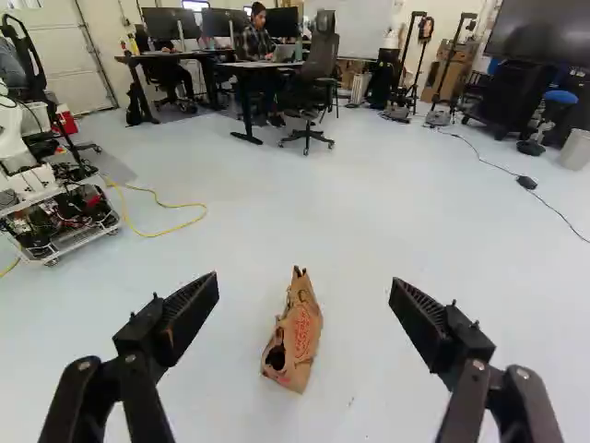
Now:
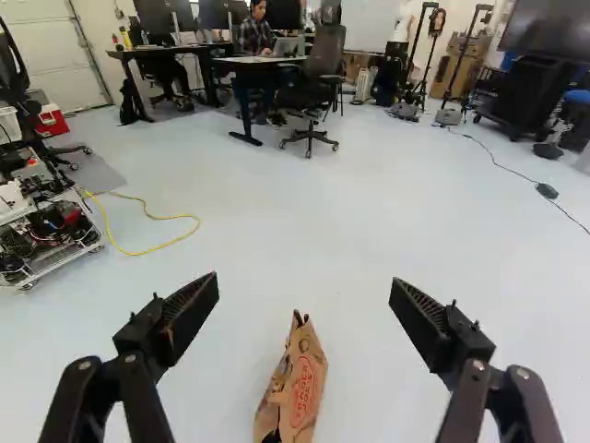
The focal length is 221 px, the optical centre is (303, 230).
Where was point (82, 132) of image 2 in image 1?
[90, 132]
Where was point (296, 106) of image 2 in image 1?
[294, 107]
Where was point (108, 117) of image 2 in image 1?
[114, 119]
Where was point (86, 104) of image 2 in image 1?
[93, 107]
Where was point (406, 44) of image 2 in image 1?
[397, 51]
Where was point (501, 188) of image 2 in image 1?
[483, 181]
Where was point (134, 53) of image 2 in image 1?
[141, 59]
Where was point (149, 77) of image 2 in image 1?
[154, 82]
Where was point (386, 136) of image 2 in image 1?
[379, 135]
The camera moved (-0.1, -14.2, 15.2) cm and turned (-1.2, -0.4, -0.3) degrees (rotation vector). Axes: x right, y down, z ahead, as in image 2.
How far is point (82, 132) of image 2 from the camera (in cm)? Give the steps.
Same point in image 1: (90, 132)
Lens distortion: too large to triangulate
Depth by eye ≈ 297.7 cm
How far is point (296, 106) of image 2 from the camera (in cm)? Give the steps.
Same point in image 1: (294, 107)
Lens distortion: small
With the camera's turn undone = (294, 107) rotated by (1.2, 0.4, 0.3) degrees = (296, 101)
Disparity in y = 101 - 106 = -5 px, too small to triangulate
Depth by eye ≈ 210.4 cm
